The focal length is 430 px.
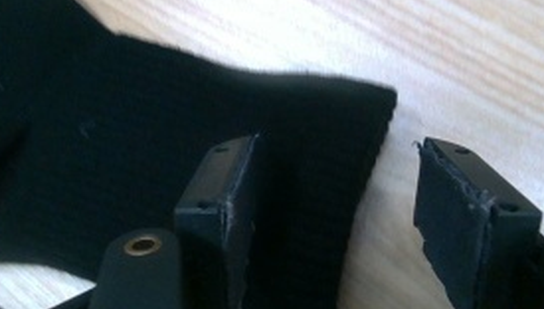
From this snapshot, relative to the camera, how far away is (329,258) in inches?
4.05

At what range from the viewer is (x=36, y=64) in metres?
0.148

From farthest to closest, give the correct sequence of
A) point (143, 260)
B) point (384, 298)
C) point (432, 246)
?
point (384, 298), point (432, 246), point (143, 260)

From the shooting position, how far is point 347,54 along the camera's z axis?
137mm

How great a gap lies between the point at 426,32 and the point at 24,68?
134 millimetres

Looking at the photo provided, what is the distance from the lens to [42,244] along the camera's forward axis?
0.350 ft

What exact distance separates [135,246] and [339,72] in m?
0.089

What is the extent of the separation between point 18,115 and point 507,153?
5.71 inches

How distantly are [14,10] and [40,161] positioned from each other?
0.228ft

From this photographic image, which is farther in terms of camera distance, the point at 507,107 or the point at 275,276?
the point at 507,107

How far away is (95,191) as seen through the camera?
0.358 ft

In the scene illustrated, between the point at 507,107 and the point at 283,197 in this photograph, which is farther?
the point at 507,107

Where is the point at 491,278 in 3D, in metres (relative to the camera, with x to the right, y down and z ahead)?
(0.037, 0.021, 0.069)

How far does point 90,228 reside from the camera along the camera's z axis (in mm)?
105

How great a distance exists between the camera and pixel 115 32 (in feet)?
0.497

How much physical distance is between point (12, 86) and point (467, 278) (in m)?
0.147

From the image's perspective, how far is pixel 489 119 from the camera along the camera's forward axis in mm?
123

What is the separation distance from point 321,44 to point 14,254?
0.349 feet

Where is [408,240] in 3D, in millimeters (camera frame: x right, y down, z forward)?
(37, 23, 115)

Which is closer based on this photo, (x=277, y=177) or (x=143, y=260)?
(x=143, y=260)

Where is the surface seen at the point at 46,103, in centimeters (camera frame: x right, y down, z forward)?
(-6.6, -1.5, 13.0)

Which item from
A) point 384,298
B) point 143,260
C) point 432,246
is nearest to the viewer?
point 143,260

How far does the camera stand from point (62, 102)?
12.7 cm
